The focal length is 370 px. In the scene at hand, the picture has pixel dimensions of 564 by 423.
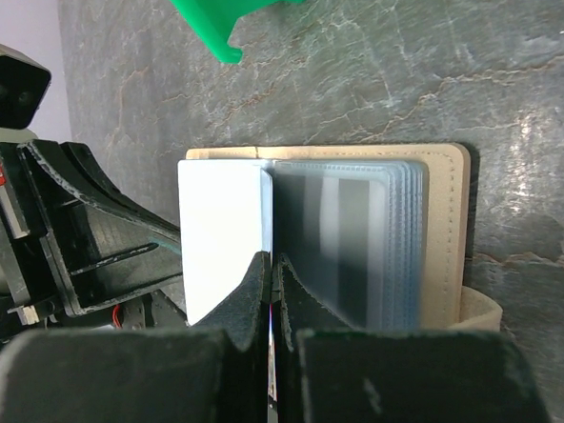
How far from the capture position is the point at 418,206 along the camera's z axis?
11.4cm

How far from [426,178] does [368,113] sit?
32 millimetres

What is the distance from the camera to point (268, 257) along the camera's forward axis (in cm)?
13.9

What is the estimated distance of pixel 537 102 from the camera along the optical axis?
0.090 m

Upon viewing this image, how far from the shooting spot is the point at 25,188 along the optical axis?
0.640ft

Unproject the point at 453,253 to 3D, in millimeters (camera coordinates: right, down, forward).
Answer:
(49, 12, 107)

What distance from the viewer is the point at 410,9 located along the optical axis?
0.368 ft

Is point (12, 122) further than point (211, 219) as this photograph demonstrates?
Yes

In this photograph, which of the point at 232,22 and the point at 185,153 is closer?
the point at 232,22

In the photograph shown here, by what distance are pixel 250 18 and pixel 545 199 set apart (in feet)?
0.473

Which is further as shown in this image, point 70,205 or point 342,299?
point 70,205

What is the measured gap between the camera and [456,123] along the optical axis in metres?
0.106

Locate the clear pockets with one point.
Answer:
(345,246)

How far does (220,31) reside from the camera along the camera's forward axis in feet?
0.424

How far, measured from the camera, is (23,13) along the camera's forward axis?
536 mm

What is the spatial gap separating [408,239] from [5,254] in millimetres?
198

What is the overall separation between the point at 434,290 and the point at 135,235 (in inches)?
6.40

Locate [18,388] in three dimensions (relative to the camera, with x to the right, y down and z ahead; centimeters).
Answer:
(-2.2, 1.5, 3.1)
